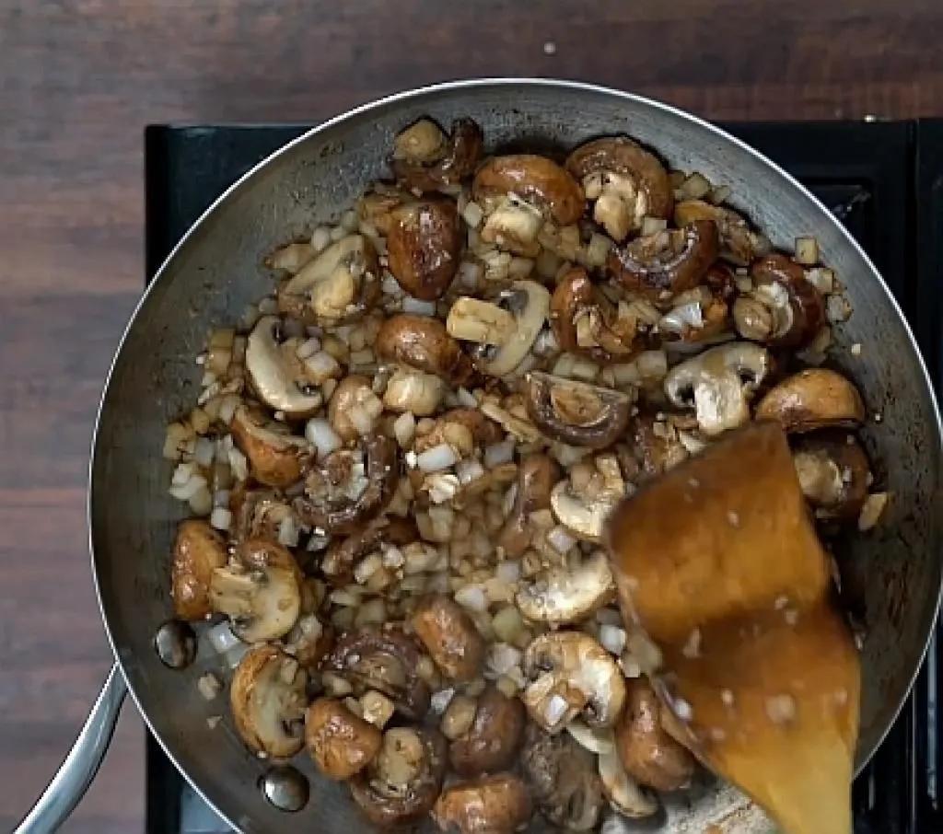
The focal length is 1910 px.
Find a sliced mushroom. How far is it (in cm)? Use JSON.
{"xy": [269, 701], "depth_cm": 66.2}
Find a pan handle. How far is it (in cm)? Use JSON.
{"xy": [77, 761], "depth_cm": 61.4}
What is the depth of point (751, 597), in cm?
59.6
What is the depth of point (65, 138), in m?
0.715
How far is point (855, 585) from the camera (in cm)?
66.9
